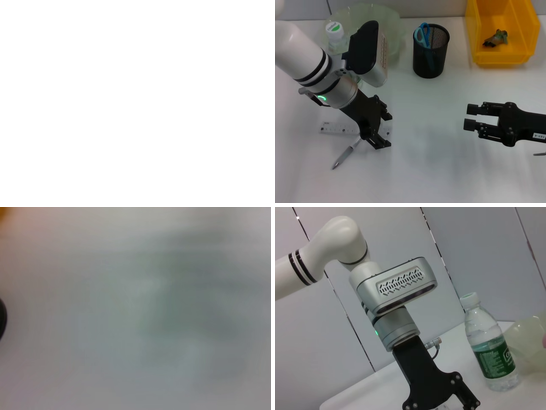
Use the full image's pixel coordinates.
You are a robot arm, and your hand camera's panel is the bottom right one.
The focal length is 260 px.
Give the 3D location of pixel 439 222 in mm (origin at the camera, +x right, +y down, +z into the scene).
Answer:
(89, -298, 879)

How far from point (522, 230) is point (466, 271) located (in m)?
0.28

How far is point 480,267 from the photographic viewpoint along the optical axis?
79.2 centimetres

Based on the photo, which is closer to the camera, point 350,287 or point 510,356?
point 510,356

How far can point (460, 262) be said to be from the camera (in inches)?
34.42

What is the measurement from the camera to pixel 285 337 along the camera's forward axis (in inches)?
31.25

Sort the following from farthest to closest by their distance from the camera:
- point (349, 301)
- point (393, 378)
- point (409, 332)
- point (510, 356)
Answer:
point (349, 301) > point (393, 378) > point (510, 356) > point (409, 332)

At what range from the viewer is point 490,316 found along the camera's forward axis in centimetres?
44.5

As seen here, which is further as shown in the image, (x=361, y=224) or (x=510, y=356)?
(x=361, y=224)

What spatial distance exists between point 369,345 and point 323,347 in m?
0.14

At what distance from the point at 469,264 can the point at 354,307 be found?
1.334 ft

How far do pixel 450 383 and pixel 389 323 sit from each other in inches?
4.68

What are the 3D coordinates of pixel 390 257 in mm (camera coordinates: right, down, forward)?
(-79, -180, 902)

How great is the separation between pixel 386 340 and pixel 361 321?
51.5cm

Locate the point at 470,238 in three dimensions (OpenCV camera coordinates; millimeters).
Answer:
(172, -211, 773)

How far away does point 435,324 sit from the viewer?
0.95 metres

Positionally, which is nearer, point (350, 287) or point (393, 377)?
point (393, 377)

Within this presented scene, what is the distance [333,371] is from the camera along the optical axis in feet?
2.76

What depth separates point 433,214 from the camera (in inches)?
35.14

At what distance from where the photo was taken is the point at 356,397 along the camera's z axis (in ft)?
2.38

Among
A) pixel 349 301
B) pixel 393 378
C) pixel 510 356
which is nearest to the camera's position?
pixel 510 356

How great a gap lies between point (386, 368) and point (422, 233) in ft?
1.64

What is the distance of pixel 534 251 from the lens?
59.1cm
